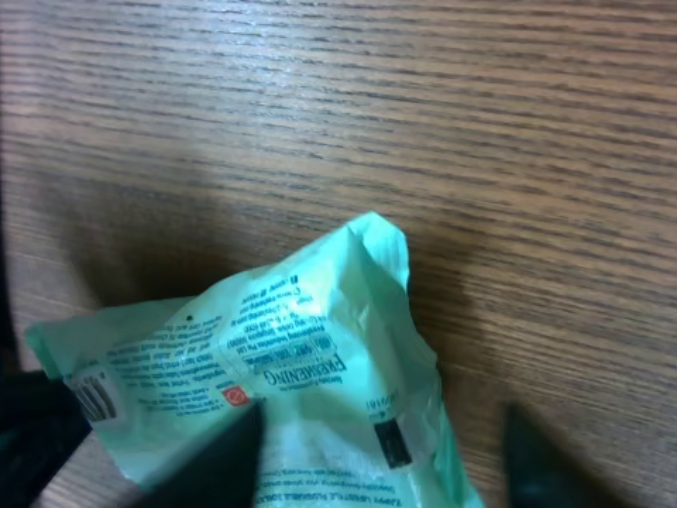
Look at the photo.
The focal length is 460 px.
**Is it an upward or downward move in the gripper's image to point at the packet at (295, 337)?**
Up.

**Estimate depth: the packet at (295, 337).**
8.4 cm.

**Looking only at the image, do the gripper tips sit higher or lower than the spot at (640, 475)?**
Higher.

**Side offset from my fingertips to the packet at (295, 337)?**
Left by 1.6 cm.

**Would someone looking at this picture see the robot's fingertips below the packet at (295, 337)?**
Yes.

